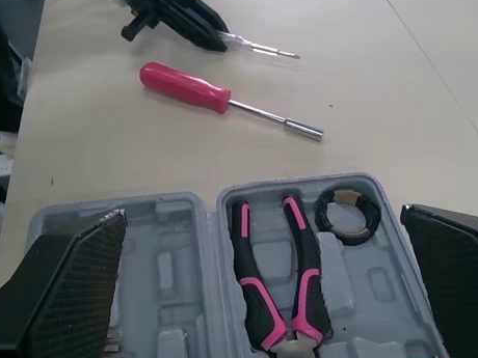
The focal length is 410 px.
### Estimate the offset from the camera to the black tape roll in m, expressed along x right, y down, z forward.
(0.087, 0.008, 0.300)

### Report the vector from the camera to the pink handle as three numbers in m, with axes x right, y down, z forward.
(-0.043, -0.091, 0.366)

